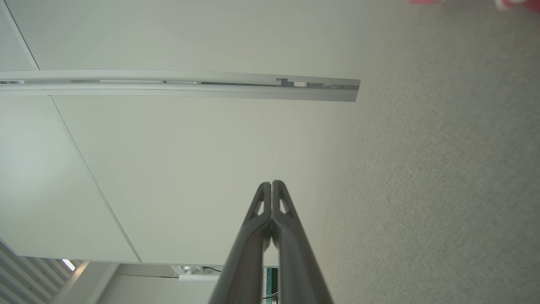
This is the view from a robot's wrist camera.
If I'm looking through this camera, how far away is pixel (245, 72)? No need to be exact.
Answer:
About 632 mm
is the camera less than 2000 mm away from pixel (52, 197)
Write 1 for yes and 0 for no.
Answer:
1
How far is pixel (149, 224) from pixel (161, 16)? No need to be exact.
Answer:
About 883 mm
Depth reading at pixel (149, 224)? No need to be exact.
Answer:
About 1018 mm
How much is the distance from pixel (211, 62) to pixel (484, 248)? No need to be exact.
Answer:
About 686 mm
